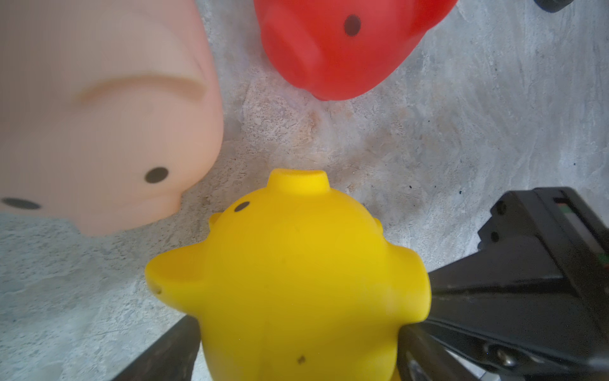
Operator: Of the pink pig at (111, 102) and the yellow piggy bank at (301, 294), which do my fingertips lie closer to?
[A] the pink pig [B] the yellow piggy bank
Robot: B
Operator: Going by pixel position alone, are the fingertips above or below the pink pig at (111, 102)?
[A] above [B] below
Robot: B
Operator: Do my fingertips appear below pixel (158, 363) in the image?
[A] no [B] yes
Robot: A
